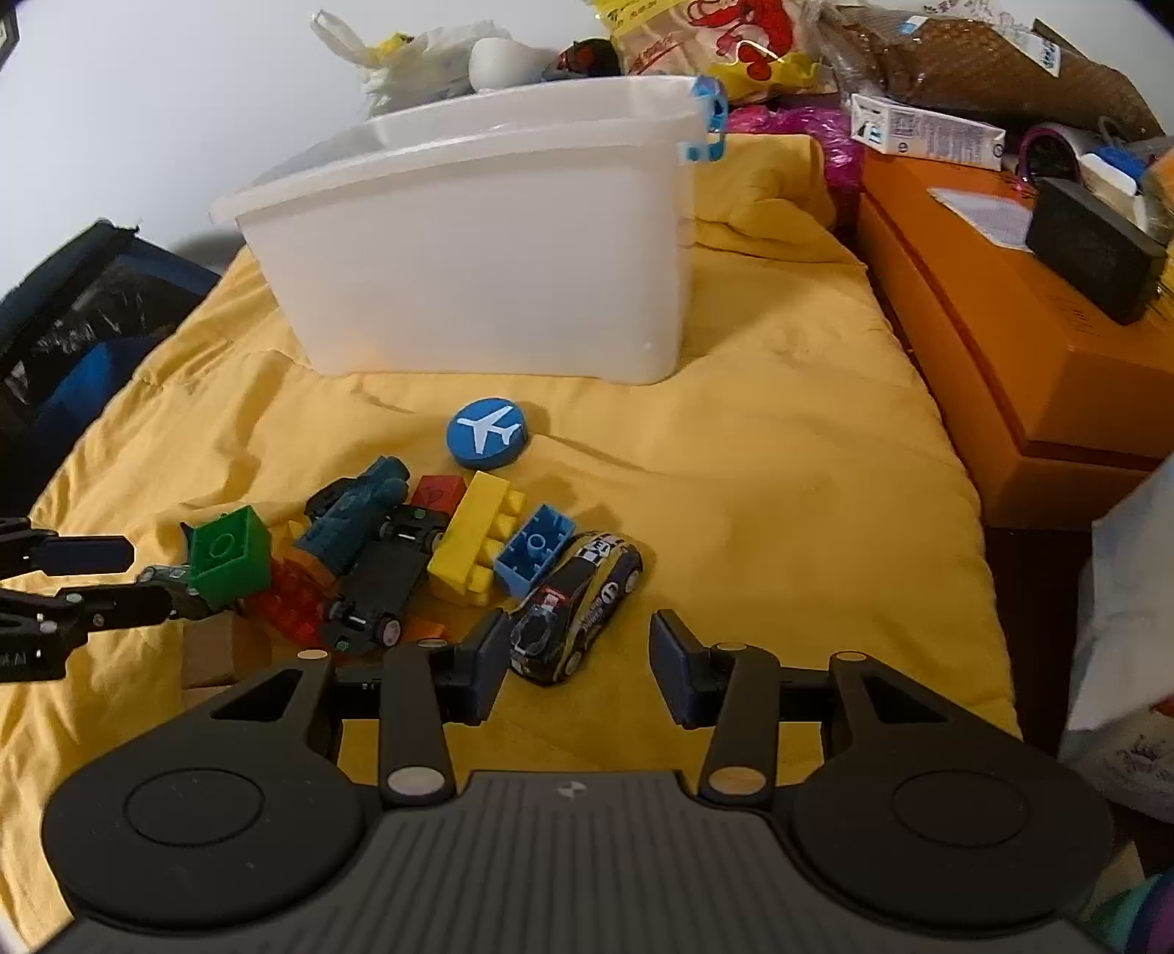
On a slide of this picture viewed from its printed side, which way from the overturned black car at (382, 580) is the black-and-yellow toy car at (577, 610), right or left?
right
Pushing the overturned black car at (382, 580) leftward: does that bring it nearer the image centre?
no
